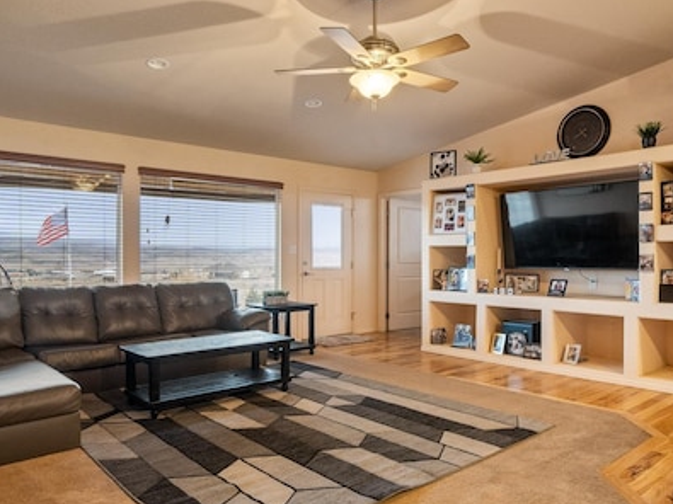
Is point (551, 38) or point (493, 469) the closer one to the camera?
point (493, 469)

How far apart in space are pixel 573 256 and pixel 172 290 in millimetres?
3860

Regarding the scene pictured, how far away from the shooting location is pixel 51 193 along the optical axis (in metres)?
5.14

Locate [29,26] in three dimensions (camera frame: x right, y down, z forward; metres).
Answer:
(-1.92, -1.42, 3.44)

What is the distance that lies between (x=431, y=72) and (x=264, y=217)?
292 centimetres

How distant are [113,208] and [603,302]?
15.6 ft

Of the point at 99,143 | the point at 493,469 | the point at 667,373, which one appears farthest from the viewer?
the point at 99,143

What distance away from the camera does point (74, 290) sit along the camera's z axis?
15.4 ft

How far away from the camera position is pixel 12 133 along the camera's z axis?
4883 mm

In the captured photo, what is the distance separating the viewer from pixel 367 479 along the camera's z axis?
256cm

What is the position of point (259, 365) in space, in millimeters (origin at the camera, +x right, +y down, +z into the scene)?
(-680, 1021, 4816)

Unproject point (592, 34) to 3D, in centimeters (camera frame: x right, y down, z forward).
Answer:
(193, -164, 389)

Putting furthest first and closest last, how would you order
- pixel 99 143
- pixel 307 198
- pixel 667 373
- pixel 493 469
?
pixel 307 198
pixel 99 143
pixel 667 373
pixel 493 469

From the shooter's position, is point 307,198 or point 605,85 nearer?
point 605,85

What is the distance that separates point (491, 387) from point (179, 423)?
243 cm

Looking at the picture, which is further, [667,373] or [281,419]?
[667,373]

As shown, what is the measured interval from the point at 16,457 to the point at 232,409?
4.19 feet

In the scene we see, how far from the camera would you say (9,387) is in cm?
293

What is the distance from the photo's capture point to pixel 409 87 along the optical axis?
480 centimetres

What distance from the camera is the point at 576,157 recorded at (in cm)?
492

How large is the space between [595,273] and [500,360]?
1276 mm

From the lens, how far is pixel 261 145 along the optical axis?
19.9 feet

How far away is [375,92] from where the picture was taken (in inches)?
119
